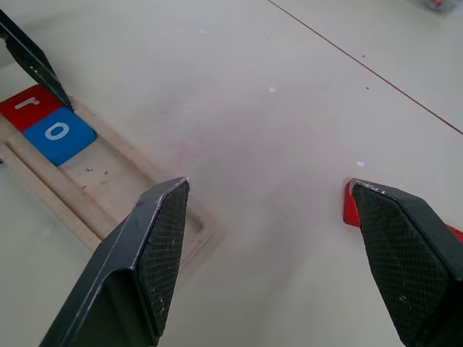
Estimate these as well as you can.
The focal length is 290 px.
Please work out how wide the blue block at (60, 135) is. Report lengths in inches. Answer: 1.3 inches.
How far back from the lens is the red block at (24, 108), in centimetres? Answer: 18.8 centimetres.
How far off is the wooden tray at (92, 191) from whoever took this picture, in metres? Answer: 0.167 metres.
